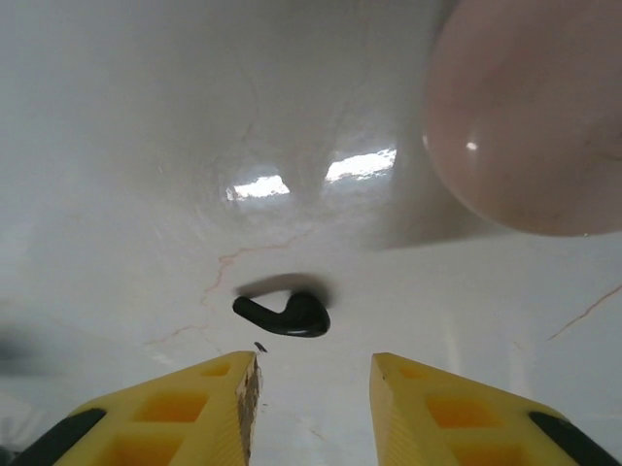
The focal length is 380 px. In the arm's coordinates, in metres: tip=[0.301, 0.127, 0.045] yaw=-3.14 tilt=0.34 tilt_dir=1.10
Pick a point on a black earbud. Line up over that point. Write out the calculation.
Black earbud: at (287, 313)
Going straight down, the gripper lands at: (329, 279)
Gap right in the image ~ -0.012 m
Gap up in the image ~ -0.010 m
Image right, in the arm's axes = (cos(yaw), sin(yaw)) = (cos(-3.14), sin(-3.14)) = (-1.000, -0.002)
Image up, in the arm's axes = (-sin(yaw), cos(yaw)) = (0.002, -1.000)
Move = gap right * image right + gap up * image up = -0.012 * (-1.000, -0.002) + (-0.010) * (0.002, -1.000) = (0.012, 0.010) m
Target = tip + move = (0.301, 0.127) + (0.012, 0.010) = (0.313, 0.137) m
Length of the move = sqrt(0.012**2 + 0.010**2) = 0.016 m
Lined up before the move (within 0.02 m)? 0.016 < 0.02, so yes
